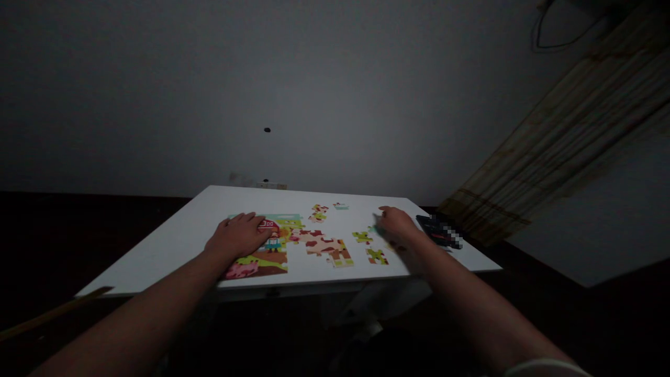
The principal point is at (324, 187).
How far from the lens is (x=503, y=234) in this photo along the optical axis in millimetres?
1573

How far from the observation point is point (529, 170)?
1.418m

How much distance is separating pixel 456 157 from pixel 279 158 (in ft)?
5.802

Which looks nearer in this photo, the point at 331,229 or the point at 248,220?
the point at 248,220

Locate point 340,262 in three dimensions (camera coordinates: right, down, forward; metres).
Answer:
(0.038, 0.234, 0.378)

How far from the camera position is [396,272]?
1.244 ft

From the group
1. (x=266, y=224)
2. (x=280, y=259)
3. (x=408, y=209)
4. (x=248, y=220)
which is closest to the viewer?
(x=280, y=259)

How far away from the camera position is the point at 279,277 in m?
0.323

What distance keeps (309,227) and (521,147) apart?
2113 mm

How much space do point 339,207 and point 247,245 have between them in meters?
0.356

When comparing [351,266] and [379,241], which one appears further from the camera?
[379,241]

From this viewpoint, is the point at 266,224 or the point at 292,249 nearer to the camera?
the point at 292,249

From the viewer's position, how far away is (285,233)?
43.9 centimetres

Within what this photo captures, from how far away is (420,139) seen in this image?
1565 mm

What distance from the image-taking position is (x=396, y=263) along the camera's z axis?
15.83 inches

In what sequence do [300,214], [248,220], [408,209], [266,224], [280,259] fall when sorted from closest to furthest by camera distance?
[280,259]
[248,220]
[266,224]
[300,214]
[408,209]

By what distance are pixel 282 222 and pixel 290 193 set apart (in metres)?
0.213

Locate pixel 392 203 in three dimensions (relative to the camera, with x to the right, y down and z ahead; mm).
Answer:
(301, 99, 712)

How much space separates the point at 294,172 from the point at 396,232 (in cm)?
116.9

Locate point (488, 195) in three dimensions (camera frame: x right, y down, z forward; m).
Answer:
(1.669, 0.126, 1.641)

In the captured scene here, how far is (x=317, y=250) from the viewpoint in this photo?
40.1cm

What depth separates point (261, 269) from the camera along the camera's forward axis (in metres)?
0.331

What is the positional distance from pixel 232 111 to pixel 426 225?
1402 millimetres
